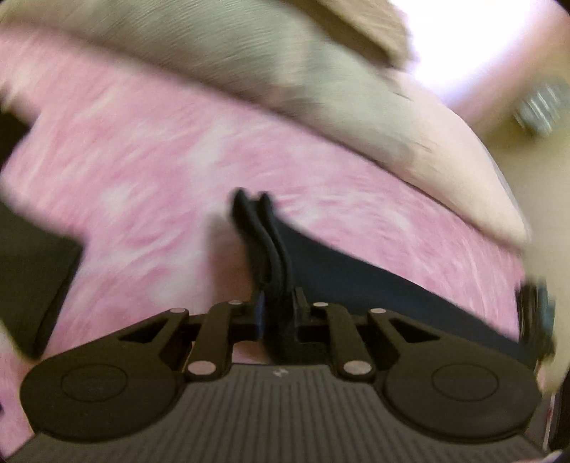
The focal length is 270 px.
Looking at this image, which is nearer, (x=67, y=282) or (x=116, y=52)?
(x=67, y=282)

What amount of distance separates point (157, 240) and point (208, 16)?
293mm

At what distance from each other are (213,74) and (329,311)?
13.18 inches

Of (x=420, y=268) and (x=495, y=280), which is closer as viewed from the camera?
(x=420, y=268)

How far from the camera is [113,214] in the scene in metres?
0.189

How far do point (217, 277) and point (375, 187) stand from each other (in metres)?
0.315

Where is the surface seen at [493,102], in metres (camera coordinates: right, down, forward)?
(1.618, -0.953, 1.372)

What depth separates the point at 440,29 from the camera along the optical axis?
1.041 m

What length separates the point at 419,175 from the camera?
465mm

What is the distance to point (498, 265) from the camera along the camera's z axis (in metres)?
0.659

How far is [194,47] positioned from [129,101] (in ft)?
0.362

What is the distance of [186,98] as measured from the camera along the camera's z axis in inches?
11.63

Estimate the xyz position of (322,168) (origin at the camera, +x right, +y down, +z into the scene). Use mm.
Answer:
(57, -83, 370)

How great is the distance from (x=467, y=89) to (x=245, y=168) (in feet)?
6.522

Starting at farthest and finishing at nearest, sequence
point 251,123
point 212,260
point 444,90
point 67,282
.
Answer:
1. point 444,90
2. point 251,123
3. point 212,260
4. point 67,282

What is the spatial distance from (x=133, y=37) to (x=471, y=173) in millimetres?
743

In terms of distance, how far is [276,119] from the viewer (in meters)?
0.371

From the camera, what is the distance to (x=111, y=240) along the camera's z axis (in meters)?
0.180

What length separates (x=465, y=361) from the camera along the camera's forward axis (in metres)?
0.052

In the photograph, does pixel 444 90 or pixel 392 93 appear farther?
pixel 444 90

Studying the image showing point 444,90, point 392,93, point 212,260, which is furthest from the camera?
point 444,90

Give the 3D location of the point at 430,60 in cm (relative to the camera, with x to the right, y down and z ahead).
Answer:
(94.6, -106.3, 125.2)

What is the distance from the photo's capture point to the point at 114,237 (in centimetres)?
18.3
